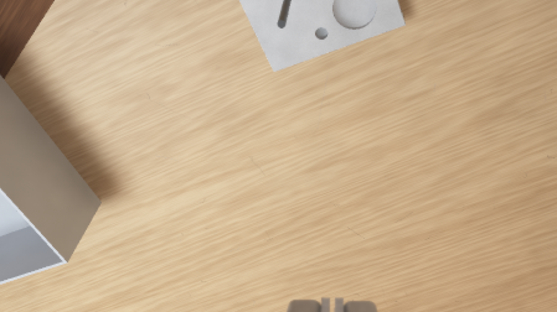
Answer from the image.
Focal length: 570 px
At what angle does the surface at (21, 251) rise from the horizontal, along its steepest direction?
~90°

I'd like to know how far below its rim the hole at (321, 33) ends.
~0.5 cm

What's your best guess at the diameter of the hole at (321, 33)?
~0.9 cm

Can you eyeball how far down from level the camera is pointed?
~56°

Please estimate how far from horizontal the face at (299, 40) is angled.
~0°

